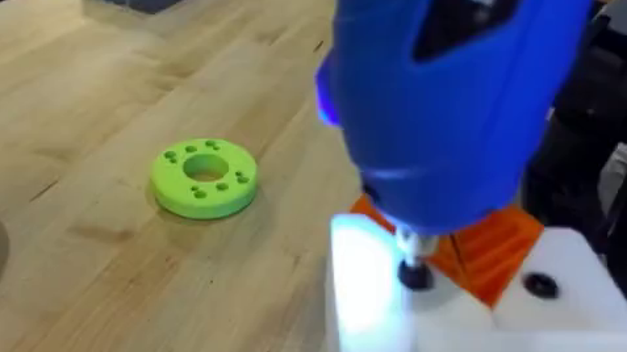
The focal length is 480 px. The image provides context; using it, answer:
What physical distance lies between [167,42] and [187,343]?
43.0 centimetres

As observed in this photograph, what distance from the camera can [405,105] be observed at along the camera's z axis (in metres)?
0.088

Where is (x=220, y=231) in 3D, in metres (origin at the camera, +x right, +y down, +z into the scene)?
(-0.073, 0.044, 0.376)

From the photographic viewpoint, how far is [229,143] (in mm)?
431

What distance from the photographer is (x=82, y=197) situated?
0.382m

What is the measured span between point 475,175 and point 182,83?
0.491m

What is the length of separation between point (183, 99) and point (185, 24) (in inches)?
7.88

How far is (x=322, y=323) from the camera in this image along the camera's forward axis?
325 millimetres

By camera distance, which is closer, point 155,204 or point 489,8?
point 489,8

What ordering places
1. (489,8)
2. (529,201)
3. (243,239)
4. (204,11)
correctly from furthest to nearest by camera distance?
(204,11) → (529,201) → (243,239) → (489,8)

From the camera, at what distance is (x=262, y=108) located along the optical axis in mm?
521

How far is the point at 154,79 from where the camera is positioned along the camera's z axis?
0.536m

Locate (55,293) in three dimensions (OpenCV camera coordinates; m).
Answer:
(-0.169, 0.077, 0.314)

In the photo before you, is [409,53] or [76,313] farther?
[76,313]

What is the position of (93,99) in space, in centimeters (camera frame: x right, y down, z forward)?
(-22.7, -7.9, 49.0)

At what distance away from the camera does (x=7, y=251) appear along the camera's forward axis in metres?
0.334

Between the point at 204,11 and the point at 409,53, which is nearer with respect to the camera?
the point at 409,53

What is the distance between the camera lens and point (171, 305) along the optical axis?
320mm

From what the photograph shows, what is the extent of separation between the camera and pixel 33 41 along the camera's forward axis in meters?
0.567

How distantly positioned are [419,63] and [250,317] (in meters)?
0.270

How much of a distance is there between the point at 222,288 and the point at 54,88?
12.28 inches

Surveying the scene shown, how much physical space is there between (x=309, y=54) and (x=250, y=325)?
41.9cm

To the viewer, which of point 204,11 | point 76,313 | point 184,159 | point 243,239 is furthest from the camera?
point 204,11
